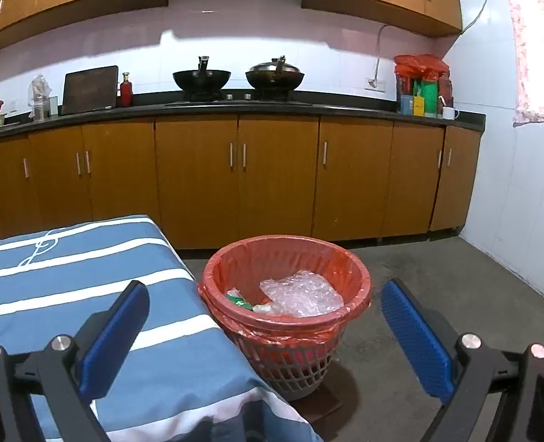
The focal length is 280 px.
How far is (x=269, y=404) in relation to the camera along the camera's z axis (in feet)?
0.94

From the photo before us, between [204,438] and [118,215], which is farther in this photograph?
[118,215]

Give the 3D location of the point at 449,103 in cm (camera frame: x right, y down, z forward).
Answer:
(125.0, -79.8, 155.9)

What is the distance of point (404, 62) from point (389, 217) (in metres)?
1.11

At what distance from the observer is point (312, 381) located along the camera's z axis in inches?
18.43

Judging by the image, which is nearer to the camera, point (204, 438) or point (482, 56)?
point (204, 438)

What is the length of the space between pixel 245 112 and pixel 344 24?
3.696 feet

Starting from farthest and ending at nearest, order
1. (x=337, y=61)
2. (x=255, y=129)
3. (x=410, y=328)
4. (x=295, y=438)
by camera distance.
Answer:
(x=337, y=61) > (x=255, y=129) > (x=295, y=438) > (x=410, y=328)

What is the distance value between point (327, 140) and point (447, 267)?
968 millimetres

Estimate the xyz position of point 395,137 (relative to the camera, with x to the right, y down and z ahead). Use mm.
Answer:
(644, -425, 1325)

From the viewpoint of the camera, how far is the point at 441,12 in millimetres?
1242

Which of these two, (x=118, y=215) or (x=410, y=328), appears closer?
(x=410, y=328)

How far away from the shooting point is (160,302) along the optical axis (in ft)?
1.22

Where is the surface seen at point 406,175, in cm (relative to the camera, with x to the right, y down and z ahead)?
(74.1, -24.2, 142.0)

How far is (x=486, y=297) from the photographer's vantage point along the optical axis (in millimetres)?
1069

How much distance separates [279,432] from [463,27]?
2323 millimetres

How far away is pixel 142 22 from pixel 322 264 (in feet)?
5.98

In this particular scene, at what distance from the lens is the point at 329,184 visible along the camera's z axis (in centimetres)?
137.2

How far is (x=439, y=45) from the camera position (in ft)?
5.18

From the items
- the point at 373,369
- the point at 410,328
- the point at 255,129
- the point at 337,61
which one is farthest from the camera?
the point at 337,61

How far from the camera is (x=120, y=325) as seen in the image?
0.09m

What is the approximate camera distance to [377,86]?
1.75m

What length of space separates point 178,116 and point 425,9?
5.461ft
